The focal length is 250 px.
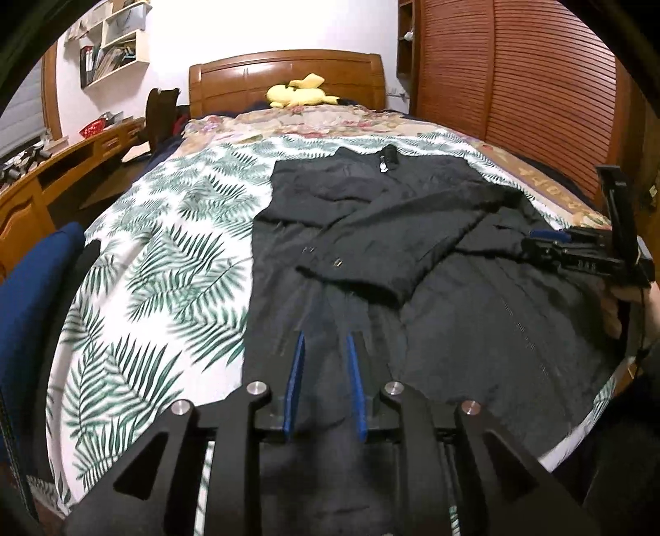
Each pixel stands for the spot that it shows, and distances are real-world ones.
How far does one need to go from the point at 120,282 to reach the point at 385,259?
1.100 feet

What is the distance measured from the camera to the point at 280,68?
132.8cm

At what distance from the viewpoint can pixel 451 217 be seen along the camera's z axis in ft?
1.058

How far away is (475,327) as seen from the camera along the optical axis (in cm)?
18.8

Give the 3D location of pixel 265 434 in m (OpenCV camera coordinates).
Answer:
(-0.019, 0.047, 0.063)

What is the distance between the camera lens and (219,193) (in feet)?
1.486

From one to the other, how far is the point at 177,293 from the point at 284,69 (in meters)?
1.835

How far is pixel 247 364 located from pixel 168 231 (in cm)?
27.7

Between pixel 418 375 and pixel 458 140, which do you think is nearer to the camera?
pixel 418 375

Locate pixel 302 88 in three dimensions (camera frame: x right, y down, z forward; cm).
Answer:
(-17.4, -124.5, 136.4)

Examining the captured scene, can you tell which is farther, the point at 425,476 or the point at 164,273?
the point at 164,273

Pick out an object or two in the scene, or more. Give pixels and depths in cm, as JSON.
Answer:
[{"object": "yellow plush toy", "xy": [297, 95], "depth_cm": 133.6}, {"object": "large black jacket", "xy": [453, 288], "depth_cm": 23.1}, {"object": "wooden headboard", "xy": [288, 74], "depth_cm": 136.2}, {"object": "palm-leaf sheet", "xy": [164, 268], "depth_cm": 27.7}]

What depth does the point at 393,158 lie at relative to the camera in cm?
55.5

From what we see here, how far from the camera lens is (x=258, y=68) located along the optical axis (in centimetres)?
129.8

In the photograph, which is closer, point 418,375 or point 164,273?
point 418,375

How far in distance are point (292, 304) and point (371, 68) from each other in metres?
2.079

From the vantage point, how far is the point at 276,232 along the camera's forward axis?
1.071 ft

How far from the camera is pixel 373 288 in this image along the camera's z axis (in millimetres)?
242
